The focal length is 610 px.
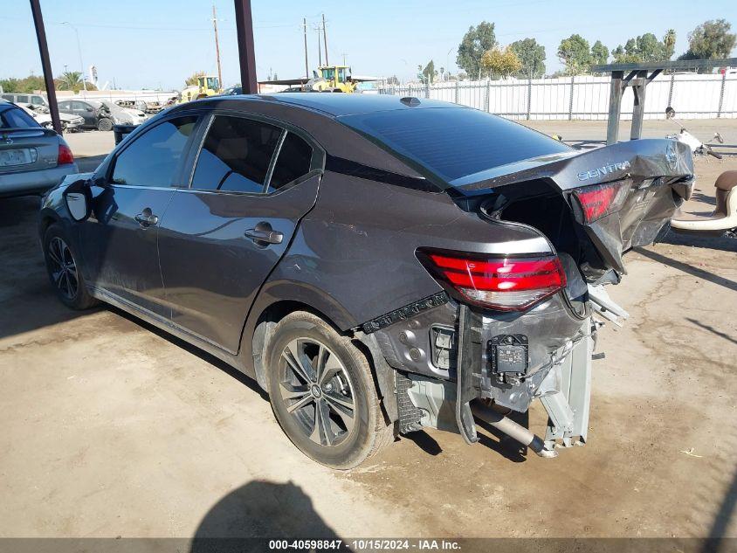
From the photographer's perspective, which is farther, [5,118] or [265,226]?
[5,118]

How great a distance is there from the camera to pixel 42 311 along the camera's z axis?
17.4 feet

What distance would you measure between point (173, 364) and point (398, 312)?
7.62 ft

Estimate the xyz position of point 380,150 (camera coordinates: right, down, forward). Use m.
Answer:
(0.05, -0.58, 2.81)

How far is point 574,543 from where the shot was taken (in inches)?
103

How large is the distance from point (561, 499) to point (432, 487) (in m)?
0.61

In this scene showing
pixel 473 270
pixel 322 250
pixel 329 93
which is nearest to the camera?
pixel 473 270

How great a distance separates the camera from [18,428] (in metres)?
3.49

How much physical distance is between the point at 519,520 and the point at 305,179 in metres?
1.88

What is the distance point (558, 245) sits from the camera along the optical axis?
296 cm

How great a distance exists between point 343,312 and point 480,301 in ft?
2.19

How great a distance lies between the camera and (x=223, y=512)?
281 cm

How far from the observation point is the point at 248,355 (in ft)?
11.1

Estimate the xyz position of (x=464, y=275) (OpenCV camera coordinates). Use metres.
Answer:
(0.38, 0.00, 2.35)

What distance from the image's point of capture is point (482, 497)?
2.91m

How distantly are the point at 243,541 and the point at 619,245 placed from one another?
2.03 meters

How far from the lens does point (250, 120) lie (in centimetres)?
337

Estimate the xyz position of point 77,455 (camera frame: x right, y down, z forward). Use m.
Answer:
(-1.55, 0.95, 3.23)

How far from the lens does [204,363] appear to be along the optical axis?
428 cm

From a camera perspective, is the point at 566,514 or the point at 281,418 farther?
the point at 281,418

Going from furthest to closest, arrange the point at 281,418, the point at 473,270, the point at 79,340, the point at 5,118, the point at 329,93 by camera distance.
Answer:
the point at 5,118, the point at 79,340, the point at 329,93, the point at 281,418, the point at 473,270

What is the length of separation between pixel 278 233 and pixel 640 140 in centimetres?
173

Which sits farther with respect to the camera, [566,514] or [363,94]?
[363,94]
